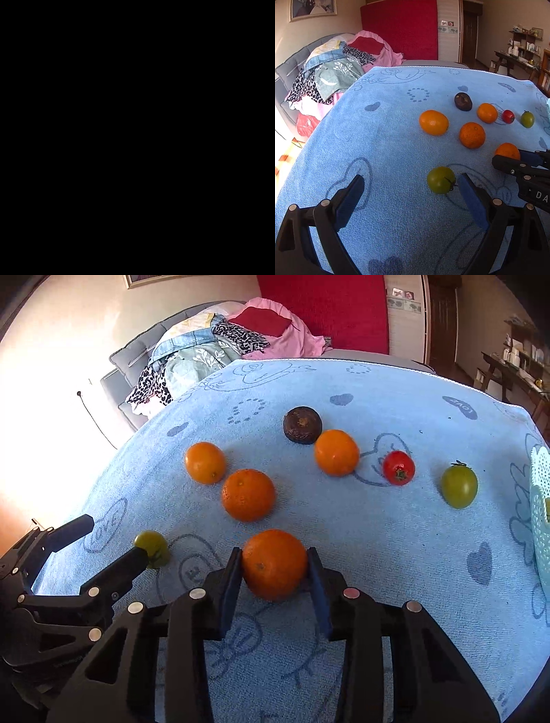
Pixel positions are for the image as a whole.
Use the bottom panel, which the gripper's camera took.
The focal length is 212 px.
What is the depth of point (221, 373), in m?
0.41
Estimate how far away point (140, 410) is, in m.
1.17
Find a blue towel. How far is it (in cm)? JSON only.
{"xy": [378, 536], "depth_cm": 13.3}
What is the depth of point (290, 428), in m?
0.20
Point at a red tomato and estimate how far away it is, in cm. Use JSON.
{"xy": [399, 467], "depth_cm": 14.1}
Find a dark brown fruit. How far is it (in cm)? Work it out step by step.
Position in the image: (303, 424)
Edge pixels: (282, 424), (322, 424)
Size in pixels = 322 - 282 = 40 px
True size: about 3.9 cm
Distance from the camera = focal length * true size / size in pixels = 212 * 3.9 / 40 = 20.7 cm
